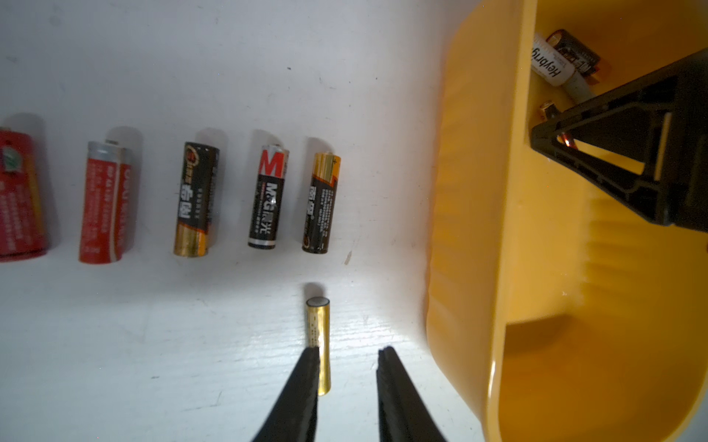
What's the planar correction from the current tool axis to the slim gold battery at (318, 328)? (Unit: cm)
In the end effector's frame, pointing the fingers straight at the slim gold battery at (318, 328) calls for a shift of 1.7 centimeters left and 2.0 centimeters down.
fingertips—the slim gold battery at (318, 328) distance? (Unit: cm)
The fingertips are 4.0 centimeters from the slim gold battery at (318, 328).
